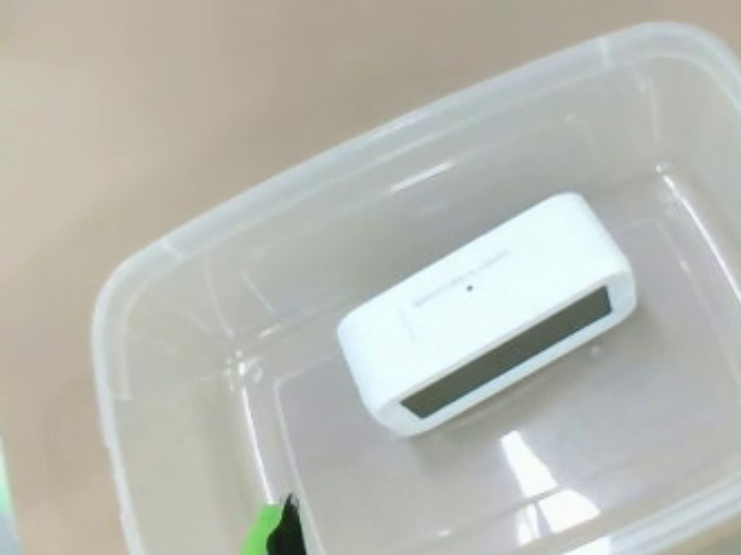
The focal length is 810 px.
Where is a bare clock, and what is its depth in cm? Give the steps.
Pixel: (484, 311)
Edge pixels: (357, 389), (616, 242)
Apparent size = √((616 - 357)² + (389 - 242)²) = 298 px
Actual size ≈ 13.3 cm
Depth = focal length × actual size / apparent size = 810 × 13.3 / 298 = 36.2 cm
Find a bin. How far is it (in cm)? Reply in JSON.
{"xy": [216, 238], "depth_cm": 37.1}
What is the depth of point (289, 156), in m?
0.494
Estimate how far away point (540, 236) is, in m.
0.359
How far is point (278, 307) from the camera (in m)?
0.435
